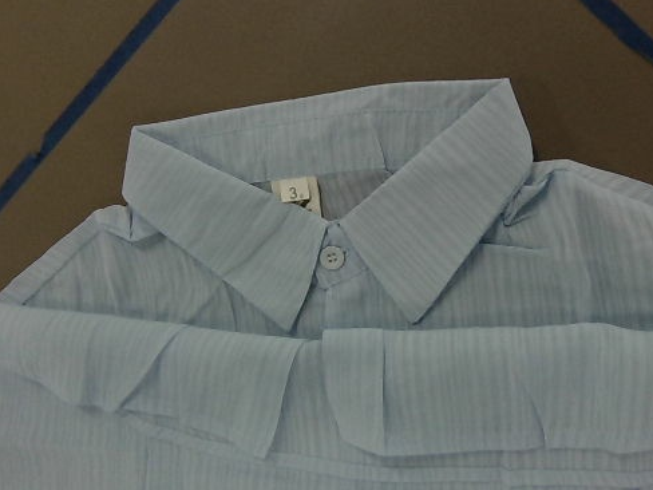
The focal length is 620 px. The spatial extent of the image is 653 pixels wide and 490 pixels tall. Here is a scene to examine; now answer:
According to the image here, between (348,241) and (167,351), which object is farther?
(167,351)

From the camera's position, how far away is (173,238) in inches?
13.50

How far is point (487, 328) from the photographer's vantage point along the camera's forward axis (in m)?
0.294

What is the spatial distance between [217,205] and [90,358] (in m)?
0.114

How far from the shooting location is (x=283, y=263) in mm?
326

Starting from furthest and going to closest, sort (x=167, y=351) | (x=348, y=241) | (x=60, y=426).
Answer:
(x=60, y=426) > (x=167, y=351) > (x=348, y=241)

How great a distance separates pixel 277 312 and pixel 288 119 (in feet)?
0.330

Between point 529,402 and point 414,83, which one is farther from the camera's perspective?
point 414,83

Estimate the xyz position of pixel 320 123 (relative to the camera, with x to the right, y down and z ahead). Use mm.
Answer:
(-3, -62, 318)

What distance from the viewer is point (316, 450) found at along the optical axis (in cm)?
32.3

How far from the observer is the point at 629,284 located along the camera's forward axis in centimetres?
27.8

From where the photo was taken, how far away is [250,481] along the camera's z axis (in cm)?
33.2

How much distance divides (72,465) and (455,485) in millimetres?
217

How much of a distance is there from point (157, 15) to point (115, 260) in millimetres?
136

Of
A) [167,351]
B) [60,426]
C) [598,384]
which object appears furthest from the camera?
[60,426]

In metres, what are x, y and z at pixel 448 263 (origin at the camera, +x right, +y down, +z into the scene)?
(0.061, 0.009, 0.303)

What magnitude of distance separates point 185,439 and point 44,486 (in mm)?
97

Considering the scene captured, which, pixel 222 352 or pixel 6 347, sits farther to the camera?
pixel 6 347

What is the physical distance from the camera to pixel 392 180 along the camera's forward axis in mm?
310

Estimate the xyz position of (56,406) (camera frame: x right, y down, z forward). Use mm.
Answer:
(-154, 93, 365)

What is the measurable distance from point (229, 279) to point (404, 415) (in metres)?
0.116

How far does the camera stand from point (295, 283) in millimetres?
325

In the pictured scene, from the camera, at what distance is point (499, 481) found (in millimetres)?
295
